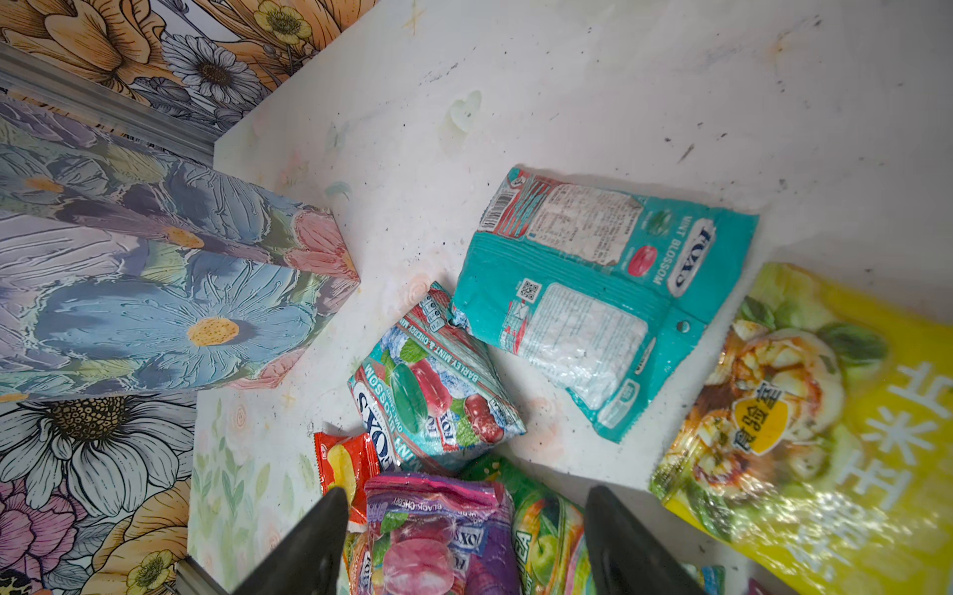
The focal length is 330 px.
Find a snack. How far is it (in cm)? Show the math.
Pixel: (600, 275)
Endpoints: (490, 204), (698, 339)
Size in pixels = √((698 - 490)² + (339 - 204)²) = 248 px
Physical size ≈ 14.9 cm
Distance from the camera = focal length × physical size / size in pixels = 330 × 14.9 / 248 = 19.8 cm
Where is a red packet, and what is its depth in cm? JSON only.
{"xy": [349, 465], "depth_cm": 31.0}
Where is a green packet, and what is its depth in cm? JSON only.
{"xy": [547, 519], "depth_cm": 20.1}
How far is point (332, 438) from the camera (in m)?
0.349
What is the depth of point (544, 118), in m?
0.249
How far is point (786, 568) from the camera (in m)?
0.145
